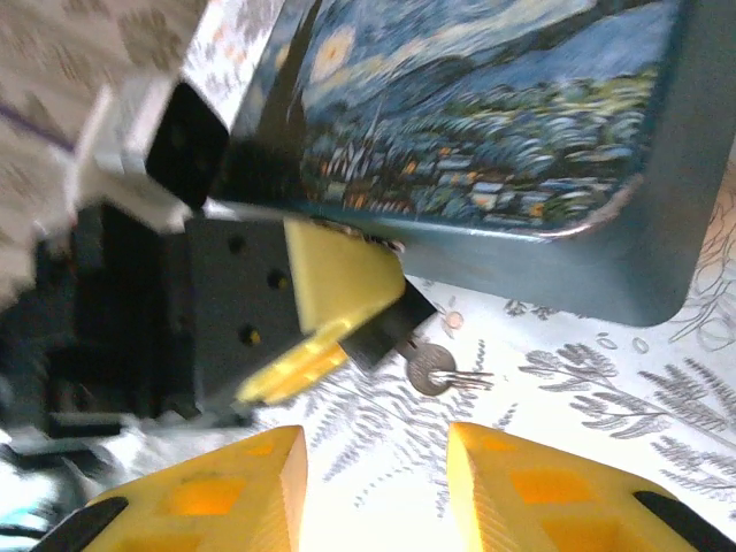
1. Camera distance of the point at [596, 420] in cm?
15.3 centimeters
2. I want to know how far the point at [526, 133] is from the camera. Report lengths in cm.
9.7 centimeters
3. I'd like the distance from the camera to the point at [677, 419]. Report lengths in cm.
13.9 centimeters
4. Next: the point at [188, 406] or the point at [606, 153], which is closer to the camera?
the point at [606, 153]
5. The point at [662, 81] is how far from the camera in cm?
8.3 centimeters
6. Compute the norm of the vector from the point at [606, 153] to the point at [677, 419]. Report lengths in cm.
10.1 centimeters
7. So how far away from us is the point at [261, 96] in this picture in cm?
19.1 centimeters
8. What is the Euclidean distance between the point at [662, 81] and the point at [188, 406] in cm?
13.6 centimeters
